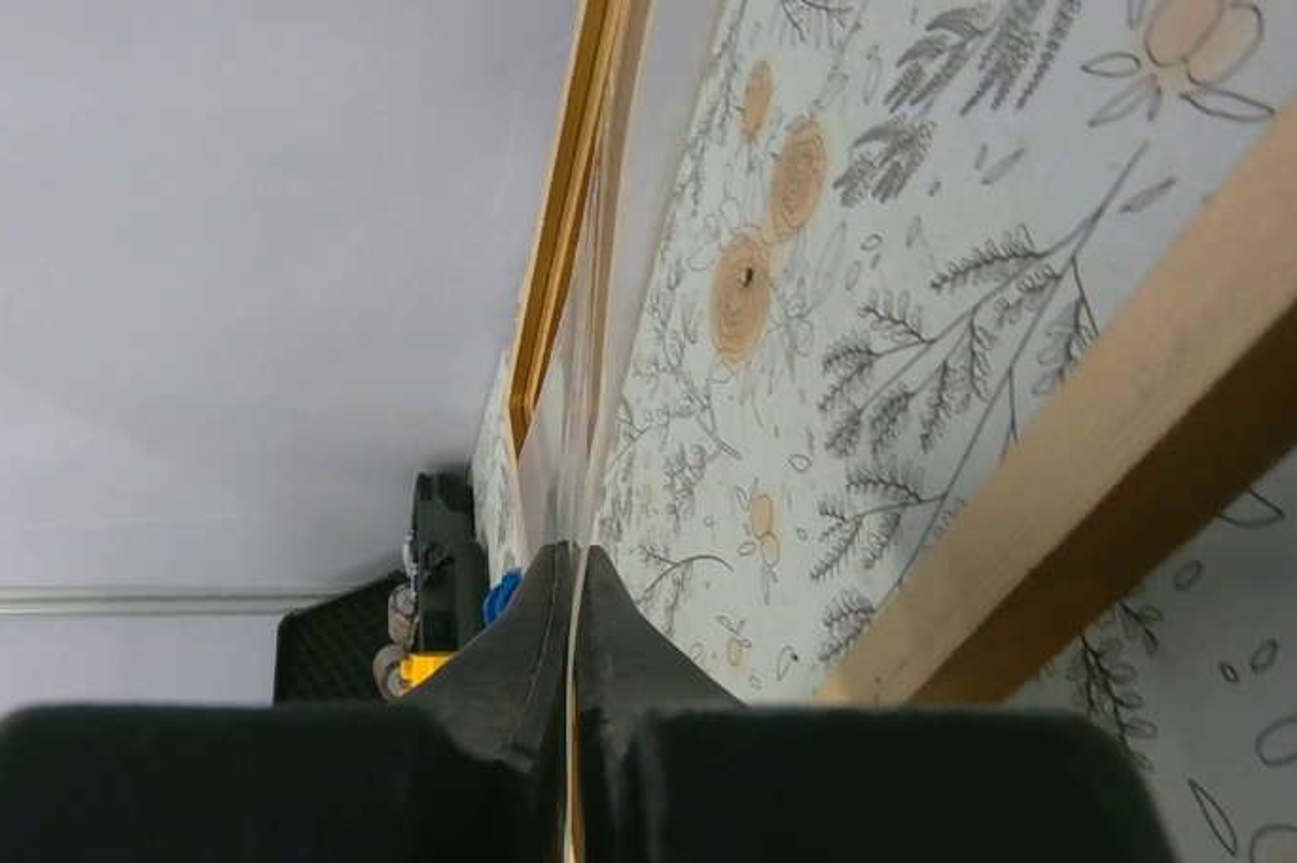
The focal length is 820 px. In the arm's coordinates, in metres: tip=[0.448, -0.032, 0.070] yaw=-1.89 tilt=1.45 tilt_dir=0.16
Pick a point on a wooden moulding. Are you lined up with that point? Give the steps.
Wooden moulding: at (1229, 358)
Spot straight below the gripper: (894, 569)
Offset right in the picture ≈ 0.086 m
Offset up in the picture ≈ 0.016 m
Picture right, in the arm's axes = (cos(yaw), sin(yaw)) = (cos(-1.89), sin(-1.89)) = (-0.314, -0.949)
Picture up, in the arm's axes = (-sin(yaw), cos(yaw)) = (0.949, -0.314)
Move = offset right × picture right + offset up × picture up = 0.086 × (-0.314, -0.949) + 0.016 × (0.949, -0.314) = (-0.012, -0.087) m
Target = tip + move = (0.448, -0.032) + (-0.012, -0.087) = (0.436, -0.119) m
Distance to move = √((-0.012)² + (-0.087)²) = 0.088 m
Lined up (within 0.02 m)? 0.088 ≥ 0.02, so no
